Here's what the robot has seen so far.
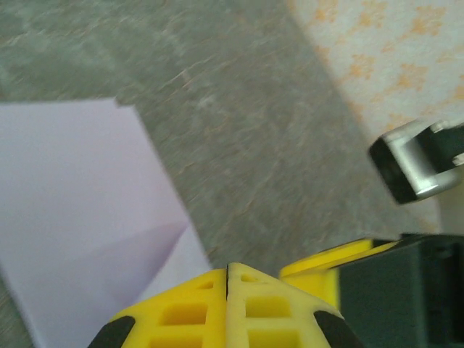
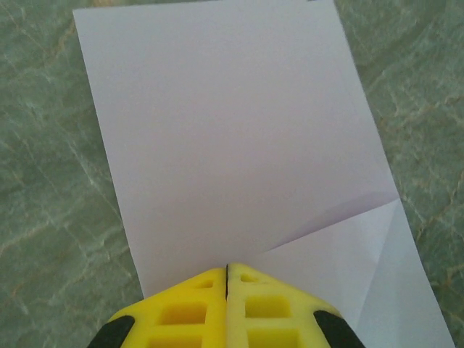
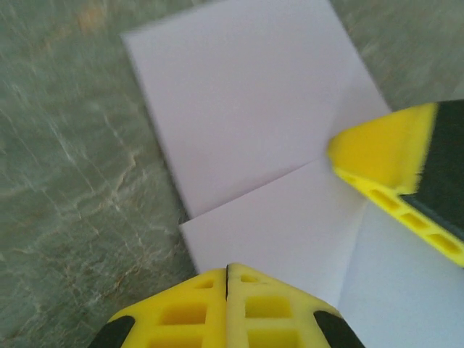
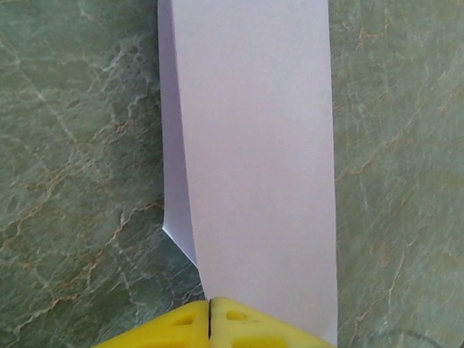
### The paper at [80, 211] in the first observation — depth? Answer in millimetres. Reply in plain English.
The paper at [80, 211] in the first observation lies at roughly 150 mm from the camera.

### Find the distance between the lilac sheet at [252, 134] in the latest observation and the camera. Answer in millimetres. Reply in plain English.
The depth of the lilac sheet at [252, 134] in the latest observation is 133 mm.

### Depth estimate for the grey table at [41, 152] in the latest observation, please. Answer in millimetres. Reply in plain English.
The camera is separated from the grey table at [41, 152] in the latest observation by 82 mm.

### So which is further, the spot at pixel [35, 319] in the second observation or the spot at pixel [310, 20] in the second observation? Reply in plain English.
From the camera's viewpoint, the farther of the spot at pixel [35, 319] in the second observation and the spot at pixel [310, 20] in the second observation is the spot at pixel [310, 20] in the second observation.

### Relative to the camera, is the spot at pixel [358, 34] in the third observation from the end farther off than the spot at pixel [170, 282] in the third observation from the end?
yes

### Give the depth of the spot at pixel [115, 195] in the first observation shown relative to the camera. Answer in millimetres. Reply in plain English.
The distance from the camera to the spot at pixel [115, 195] in the first observation shown is 166 mm.

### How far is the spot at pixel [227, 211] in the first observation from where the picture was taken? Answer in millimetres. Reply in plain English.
The distance from the camera to the spot at pixel [227, 211] in the first observation is 218 mm.

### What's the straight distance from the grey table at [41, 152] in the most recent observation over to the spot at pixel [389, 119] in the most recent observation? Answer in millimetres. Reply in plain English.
Measured point to point, the grey table at [41, 152] in the most recent observation and the spot at pixel [389, 119] in the most recent observation are 203 mm apart.

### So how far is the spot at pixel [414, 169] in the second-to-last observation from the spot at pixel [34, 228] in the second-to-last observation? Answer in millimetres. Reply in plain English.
The spot at pixel [414, 169] in the second-to-last observation and the spot at pixel [34, 228] in the second-to-last observation are 138 mm apart.

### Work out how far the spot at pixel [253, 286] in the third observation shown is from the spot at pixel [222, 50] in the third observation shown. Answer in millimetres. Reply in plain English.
The spot at pixel [253, 286] in the third observation shown and the spot at pixel [222, 50] in the third observation shown are 139 mm apart.

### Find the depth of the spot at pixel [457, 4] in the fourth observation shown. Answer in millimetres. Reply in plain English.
The camera sees the spot at pixel [457, 4] in the fourth observation shown at a depth of 302 mm.

